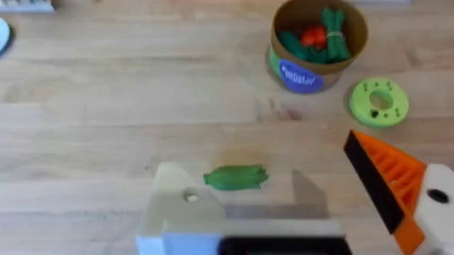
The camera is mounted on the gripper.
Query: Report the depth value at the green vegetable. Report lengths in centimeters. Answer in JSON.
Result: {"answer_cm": 36.5}
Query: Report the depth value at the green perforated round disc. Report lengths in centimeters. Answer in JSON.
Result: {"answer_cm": 43.1}
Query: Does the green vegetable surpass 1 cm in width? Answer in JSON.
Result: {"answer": true}
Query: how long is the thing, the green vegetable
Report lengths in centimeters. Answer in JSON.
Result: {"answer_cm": 9.3}
